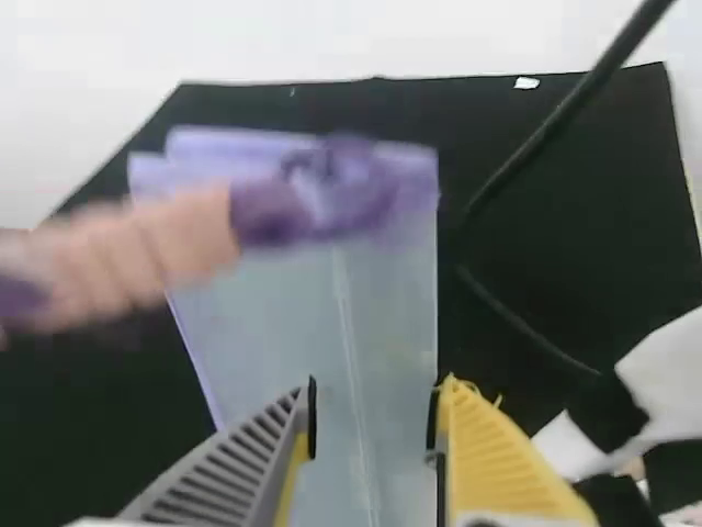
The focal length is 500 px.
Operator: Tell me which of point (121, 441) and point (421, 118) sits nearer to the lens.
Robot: Point (121, 441).
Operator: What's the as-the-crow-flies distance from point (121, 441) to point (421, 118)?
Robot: About 34.3 cm.
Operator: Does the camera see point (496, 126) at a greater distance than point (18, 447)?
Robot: Yes.
